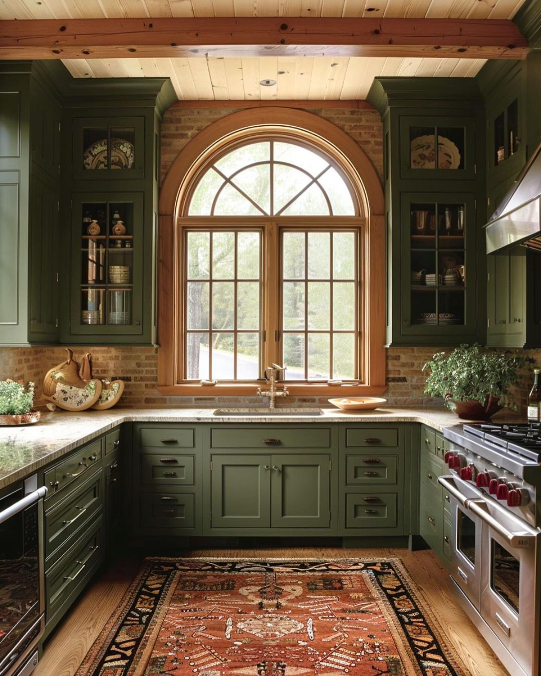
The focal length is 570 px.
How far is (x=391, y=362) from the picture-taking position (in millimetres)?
4332

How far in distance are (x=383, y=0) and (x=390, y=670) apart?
126 inches

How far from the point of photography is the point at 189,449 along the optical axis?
3.74 metres

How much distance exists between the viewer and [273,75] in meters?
3.90

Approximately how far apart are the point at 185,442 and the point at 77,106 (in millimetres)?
2457

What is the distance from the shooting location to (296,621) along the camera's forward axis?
2.79m

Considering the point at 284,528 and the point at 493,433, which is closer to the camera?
the point at 493,433

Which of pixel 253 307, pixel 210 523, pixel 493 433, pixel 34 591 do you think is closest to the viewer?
pixel 34 591

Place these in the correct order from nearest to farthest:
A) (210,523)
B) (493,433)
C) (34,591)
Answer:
(34,591) → (493,433) → (210,523)

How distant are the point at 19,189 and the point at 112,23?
3.58 ft

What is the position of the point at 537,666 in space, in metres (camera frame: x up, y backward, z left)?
(-1.19, -2.08, -0.97)

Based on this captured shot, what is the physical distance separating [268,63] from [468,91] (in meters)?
1.42

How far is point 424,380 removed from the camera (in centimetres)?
433

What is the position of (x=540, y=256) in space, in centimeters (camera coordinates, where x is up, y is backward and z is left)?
(47, -332, -156)

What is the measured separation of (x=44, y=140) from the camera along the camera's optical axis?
371 cm

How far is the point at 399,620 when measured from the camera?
9.18 ft

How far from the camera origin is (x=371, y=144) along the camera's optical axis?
172 inches

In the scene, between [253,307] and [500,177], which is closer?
[500,177]

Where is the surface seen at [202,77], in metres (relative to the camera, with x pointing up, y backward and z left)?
(1.79, -3.94, 0.47)

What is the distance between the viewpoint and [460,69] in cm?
383

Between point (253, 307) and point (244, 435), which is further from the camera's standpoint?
point (253, 307)

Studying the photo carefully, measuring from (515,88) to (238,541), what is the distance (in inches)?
132

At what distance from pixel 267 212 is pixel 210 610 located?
280cm
